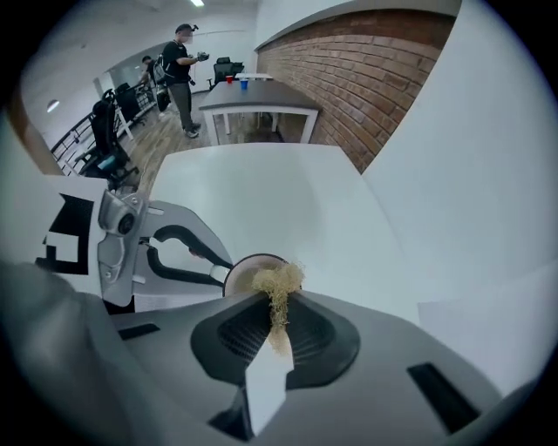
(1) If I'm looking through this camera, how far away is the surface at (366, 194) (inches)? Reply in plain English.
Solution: About 13.4 inches.
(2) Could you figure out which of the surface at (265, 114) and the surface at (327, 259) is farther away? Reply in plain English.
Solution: Looks like the surface at (265, 114).
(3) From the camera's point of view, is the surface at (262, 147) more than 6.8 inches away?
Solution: yes
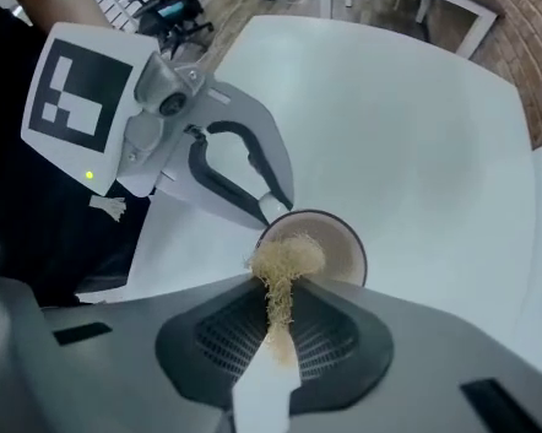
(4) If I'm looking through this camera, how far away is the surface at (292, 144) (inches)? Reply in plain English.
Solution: About 9.1 inches.
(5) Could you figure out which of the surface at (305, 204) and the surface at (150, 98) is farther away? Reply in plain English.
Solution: Looks like the surface at (305, 204).
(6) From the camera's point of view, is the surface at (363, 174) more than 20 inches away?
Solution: no
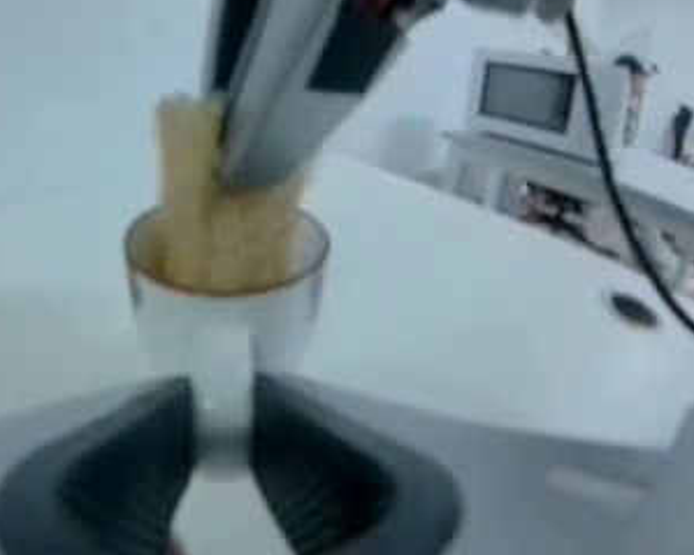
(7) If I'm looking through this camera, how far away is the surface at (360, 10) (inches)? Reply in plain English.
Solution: About 2.6 inches.
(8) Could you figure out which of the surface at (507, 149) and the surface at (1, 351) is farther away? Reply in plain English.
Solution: Looks like the surface at (507, 149).
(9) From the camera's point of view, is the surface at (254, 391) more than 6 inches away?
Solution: no
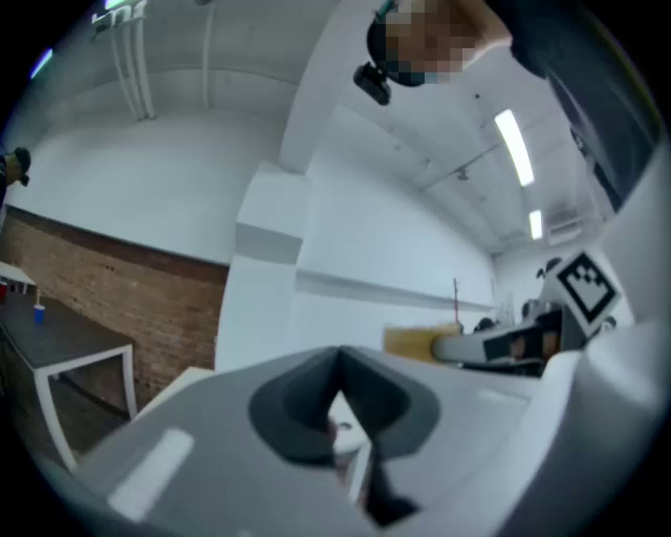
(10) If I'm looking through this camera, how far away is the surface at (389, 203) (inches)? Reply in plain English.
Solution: About 63.5 inches.
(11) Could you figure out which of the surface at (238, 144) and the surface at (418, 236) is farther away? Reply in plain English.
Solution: Looks like the surface at (418, 236).
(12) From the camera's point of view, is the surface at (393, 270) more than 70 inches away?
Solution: no
